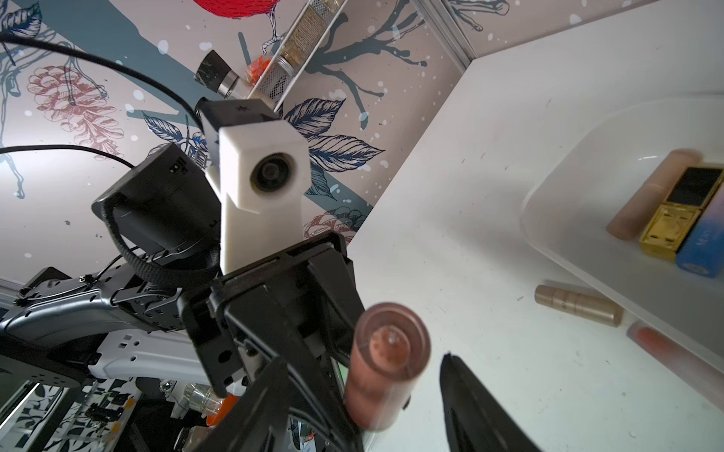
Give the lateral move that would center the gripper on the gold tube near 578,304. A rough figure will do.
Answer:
Estimate: 20 centimetres right.
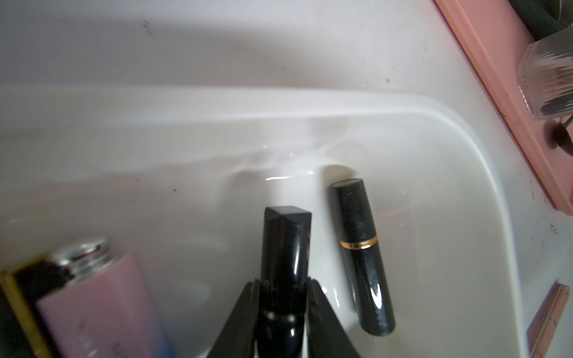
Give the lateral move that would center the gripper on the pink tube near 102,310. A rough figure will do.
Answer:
Estimate: 6 centimetres left.
